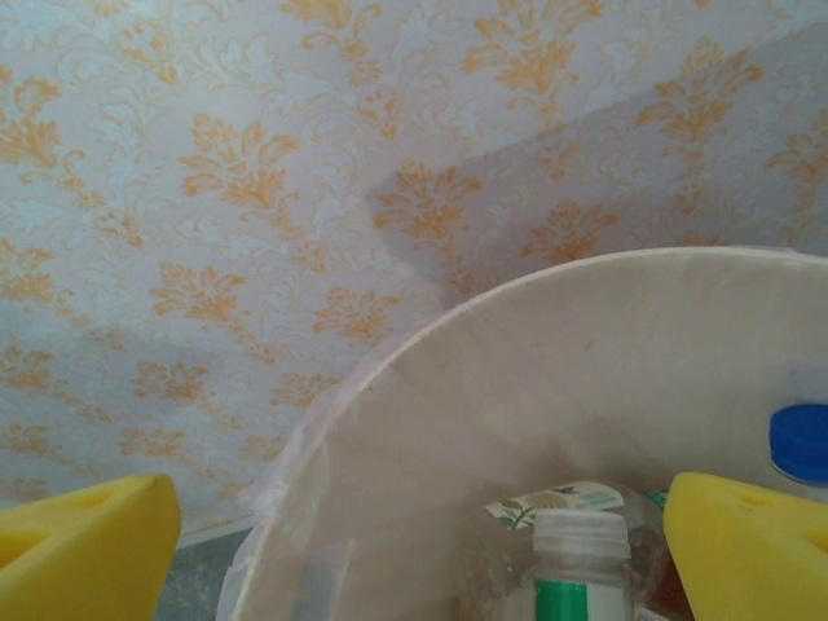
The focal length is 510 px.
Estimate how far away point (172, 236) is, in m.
0.260
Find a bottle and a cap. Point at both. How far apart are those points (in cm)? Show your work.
Bottle: pixel (576, 576), depth ~ 20.4 cm
Cap: pixel (797, 426), depth ~ 19.8 cm
Offset in the image plane ~ 10.6 cm
Depth offset = 20.4 - 19.8 = 0.6 cm
Straight-line distance = sqrt(offset in the image plane**2 + depth offset**2) = sqrt(10.6**2 + 0.6**2) = 10.6 cm
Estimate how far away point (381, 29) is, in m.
0.199
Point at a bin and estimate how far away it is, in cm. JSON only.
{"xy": [642, 368], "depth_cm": 22.9}
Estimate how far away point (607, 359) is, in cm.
22.9
